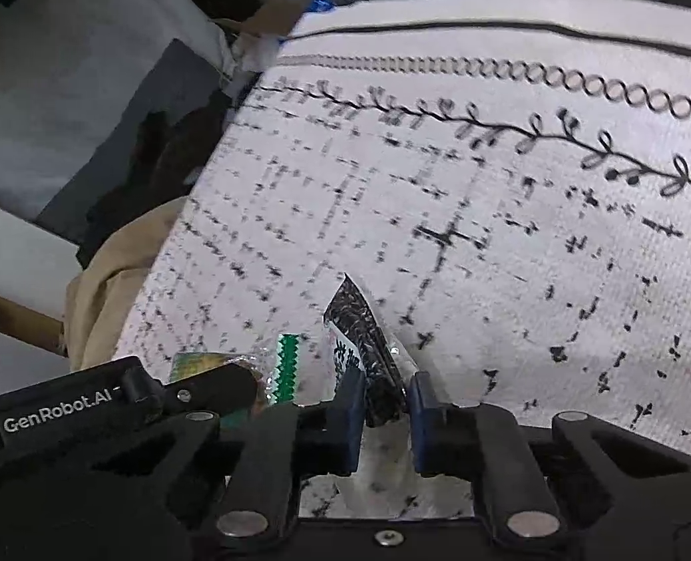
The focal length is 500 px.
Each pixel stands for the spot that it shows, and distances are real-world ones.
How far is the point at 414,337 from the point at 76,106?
1.852 metres

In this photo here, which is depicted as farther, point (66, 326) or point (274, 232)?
point (66, 326)

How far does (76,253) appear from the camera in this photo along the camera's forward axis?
5.397ft

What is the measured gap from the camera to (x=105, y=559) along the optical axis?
47 millimetres

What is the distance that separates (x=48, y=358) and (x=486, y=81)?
166.7 cm

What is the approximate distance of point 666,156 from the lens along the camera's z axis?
0.535 ft

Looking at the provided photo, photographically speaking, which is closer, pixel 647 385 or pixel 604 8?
pixel 647 385

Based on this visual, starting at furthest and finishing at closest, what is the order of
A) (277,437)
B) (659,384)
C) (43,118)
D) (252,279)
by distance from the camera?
(43,118)
(252,279)
(659,384)
(277,437)

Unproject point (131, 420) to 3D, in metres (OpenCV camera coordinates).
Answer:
(-0.064, 0.041, 0.134)

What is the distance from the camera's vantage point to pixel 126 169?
5.575ft

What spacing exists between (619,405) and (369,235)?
167mm

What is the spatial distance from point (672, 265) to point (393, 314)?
0.134 m

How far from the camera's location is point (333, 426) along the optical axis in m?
0.095

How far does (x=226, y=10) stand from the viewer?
1657 mm

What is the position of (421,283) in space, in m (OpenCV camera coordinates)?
(0.037, 0.002, 0.240)

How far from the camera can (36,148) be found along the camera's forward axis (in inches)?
61.74

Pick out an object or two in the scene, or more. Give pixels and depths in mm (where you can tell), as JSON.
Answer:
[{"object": "cloth", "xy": [575, 289], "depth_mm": 183}, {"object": "thin black-and-white snack packet", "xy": [362, 335]}]

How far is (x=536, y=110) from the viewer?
0.685ft
